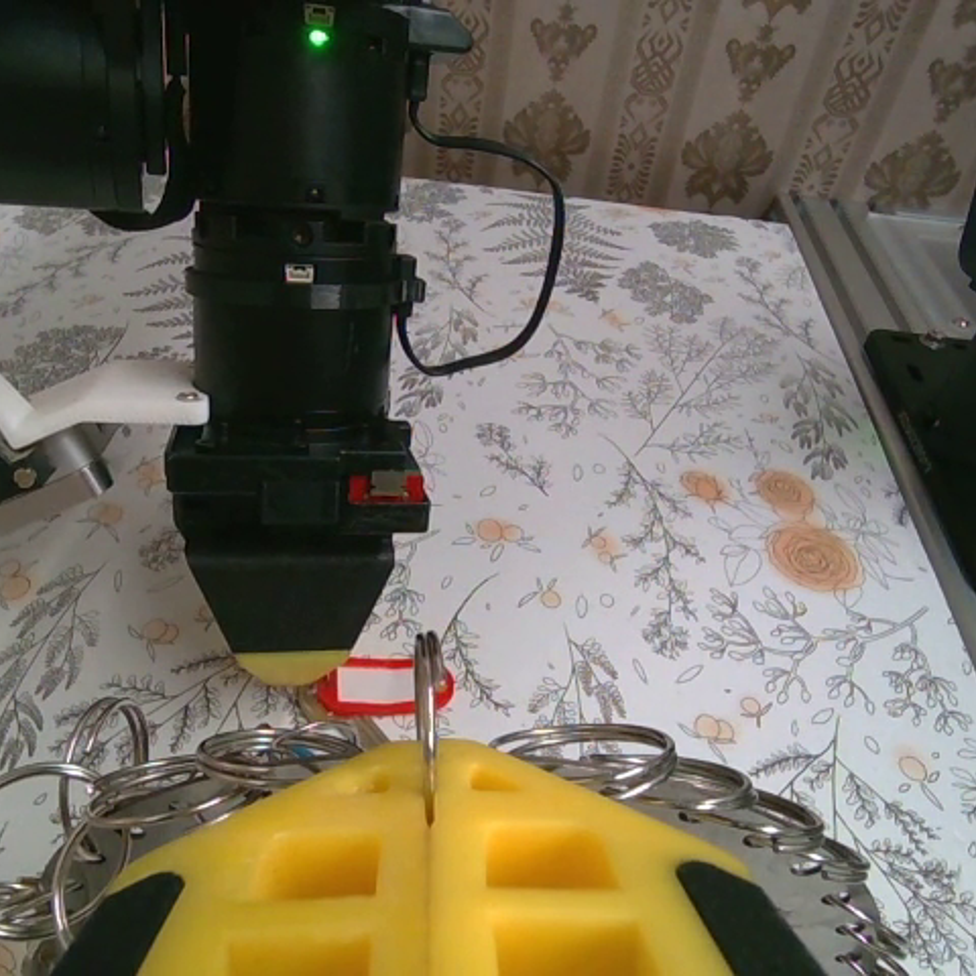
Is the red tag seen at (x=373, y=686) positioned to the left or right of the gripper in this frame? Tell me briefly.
Left, judging by the image.
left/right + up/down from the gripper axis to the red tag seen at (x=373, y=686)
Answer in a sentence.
Move 0.7 in left and 4.5 in down.
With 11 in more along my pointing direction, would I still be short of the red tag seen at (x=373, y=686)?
no
